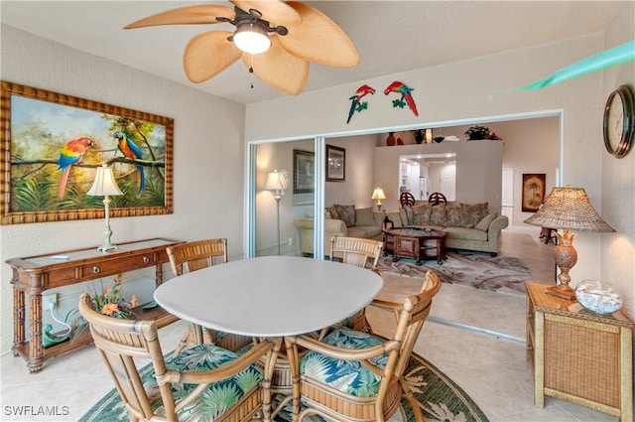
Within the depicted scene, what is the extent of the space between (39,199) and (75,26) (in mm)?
1386

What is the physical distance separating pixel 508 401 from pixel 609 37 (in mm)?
2626

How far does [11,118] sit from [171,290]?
2.01 m

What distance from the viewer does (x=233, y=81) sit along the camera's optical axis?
348cm

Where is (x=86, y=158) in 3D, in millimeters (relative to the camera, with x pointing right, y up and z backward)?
(-2070, 472, -2809)

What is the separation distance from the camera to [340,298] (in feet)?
5.37

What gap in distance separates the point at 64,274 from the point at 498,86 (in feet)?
12.6

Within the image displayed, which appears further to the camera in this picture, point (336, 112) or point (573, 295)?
point (336, 112)

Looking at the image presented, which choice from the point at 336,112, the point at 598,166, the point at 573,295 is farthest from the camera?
the point at 336,112

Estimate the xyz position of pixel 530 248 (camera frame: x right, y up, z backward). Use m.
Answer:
(4.55, -0.81, -6.70)

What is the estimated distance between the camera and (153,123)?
3.34 meters

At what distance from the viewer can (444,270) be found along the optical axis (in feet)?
16.4

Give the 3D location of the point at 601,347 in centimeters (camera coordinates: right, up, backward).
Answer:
(161, -77, -178)

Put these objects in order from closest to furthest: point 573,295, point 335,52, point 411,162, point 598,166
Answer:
point 335,52, point 573,295, point 598,166, point 411,162

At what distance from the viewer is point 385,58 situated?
2.88 metres

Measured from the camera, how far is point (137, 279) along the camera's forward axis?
3.27 meters

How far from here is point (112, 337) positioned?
44.0 inches

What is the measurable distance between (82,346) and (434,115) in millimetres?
3634

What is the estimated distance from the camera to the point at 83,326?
267cm

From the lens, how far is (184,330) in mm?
2939

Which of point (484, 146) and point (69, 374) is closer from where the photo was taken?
point (69, 374)

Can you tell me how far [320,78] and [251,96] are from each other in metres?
1.11
